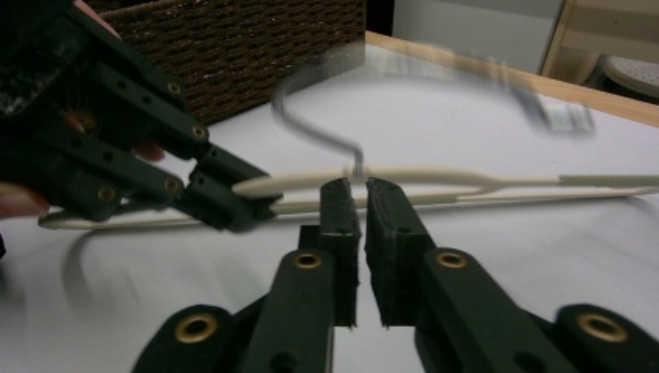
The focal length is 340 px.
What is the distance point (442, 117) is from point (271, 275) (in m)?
0.24

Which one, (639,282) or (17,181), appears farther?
(639,282)

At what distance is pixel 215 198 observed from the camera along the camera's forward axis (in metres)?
0.14

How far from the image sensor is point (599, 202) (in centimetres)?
23.8

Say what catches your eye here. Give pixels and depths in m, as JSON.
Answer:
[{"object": "hook", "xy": [327, 132], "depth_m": 0.338}]

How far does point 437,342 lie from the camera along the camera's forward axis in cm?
6.5

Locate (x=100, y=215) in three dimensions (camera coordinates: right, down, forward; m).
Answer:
(-0.083, 0.011, 0.121)

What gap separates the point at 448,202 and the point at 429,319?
19.3 cm

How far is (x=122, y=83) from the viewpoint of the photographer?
5.32 inches

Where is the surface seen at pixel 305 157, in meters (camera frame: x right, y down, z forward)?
(-0.021, -0.026, 0.309)

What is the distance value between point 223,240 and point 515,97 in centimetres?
33.1

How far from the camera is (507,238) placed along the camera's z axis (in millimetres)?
221

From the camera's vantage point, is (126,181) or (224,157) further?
(224,157)

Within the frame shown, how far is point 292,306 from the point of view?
0.188ft

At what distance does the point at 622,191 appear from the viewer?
243mm

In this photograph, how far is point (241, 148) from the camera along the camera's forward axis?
328mm

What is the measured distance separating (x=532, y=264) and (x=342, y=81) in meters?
0.31

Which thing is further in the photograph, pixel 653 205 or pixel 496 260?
pixel 653 205
